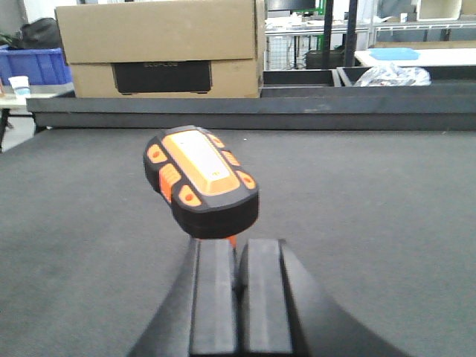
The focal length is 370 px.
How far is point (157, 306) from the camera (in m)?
0.390
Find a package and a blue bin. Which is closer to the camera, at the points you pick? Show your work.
Package: at (129, 50), depth ~ 90.3 cm
Blue bin: at (43, 66), depth ~ 165.9 cm
Comparison: 90.3 < 165.9
Answer: package
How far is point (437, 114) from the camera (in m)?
0.832
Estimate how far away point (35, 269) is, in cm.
45.2
